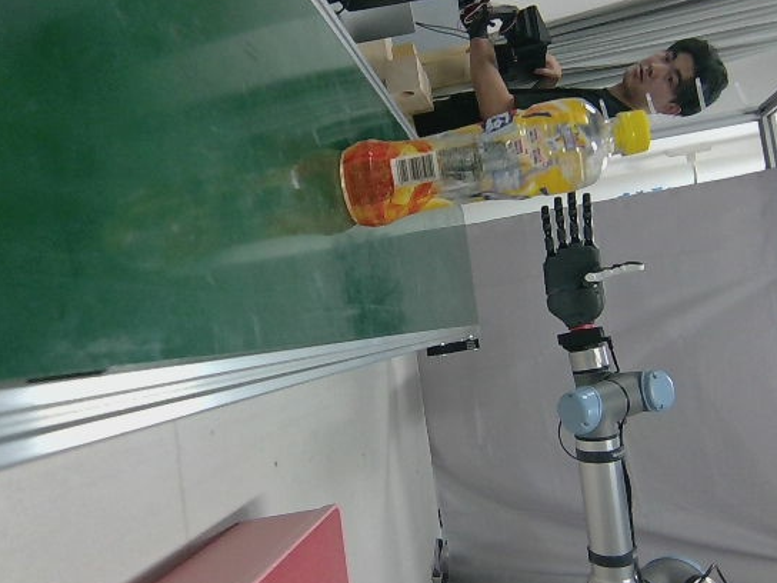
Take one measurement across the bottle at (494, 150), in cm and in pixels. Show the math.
Physical size ≈ 6.0 cm
Edge pixels: (488, 120), (503, 197)
Apparent size = √((503 - 488)² + (197 - 120)²) = 78 px
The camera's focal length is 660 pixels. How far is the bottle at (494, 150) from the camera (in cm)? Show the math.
Depth = focal length × physical size / apparent size = 660 × 6.0 / 78 = 50.8 cm
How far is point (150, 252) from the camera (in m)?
0.22
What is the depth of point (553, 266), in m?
1.30
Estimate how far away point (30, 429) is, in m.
0.16
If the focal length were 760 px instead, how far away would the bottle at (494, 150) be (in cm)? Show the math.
Depth = focal length × physical size / apparent size = 760 × 6.0 / 78 = 58.5 cm
